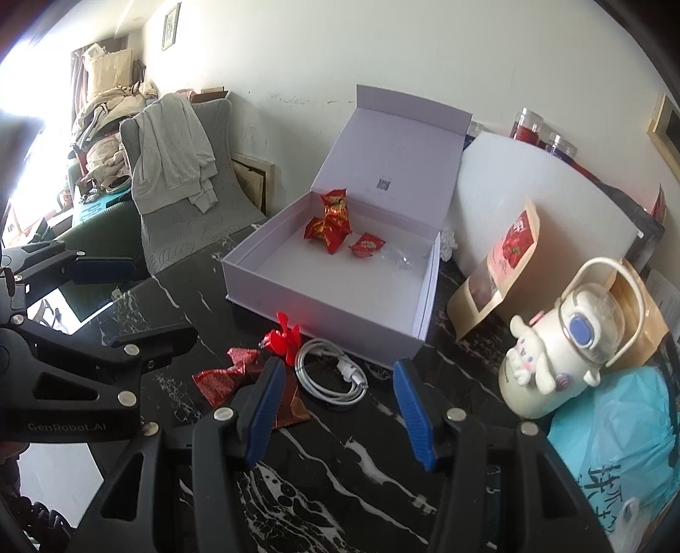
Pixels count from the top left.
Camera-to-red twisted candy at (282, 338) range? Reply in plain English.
Judging by eye, the red twisted candy at (282, 338) is 23.9 centimeters from the camera.
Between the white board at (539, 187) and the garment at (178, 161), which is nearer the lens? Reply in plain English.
Of the two, the garment at (178, 161) and the white board at (539, 187), the one nearest the camera is the white board.
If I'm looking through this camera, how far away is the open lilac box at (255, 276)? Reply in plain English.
The camera is separated from the open lilac box at (255, 276) by 25.1 centimeters.
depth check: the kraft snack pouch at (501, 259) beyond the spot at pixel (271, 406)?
Yes
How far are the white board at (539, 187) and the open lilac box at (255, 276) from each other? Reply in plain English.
Measured in 3D, the distance from the white board at (539, 187) to the open lilac box at (255, 276) is 37.1 centimeters.
